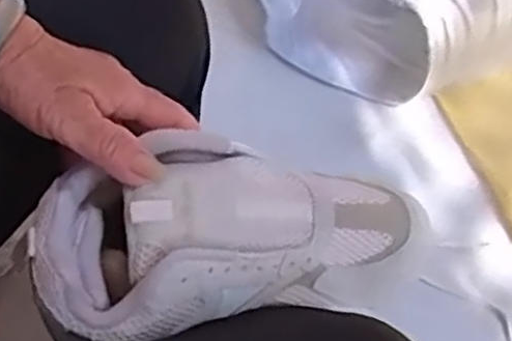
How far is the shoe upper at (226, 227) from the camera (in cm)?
40.4
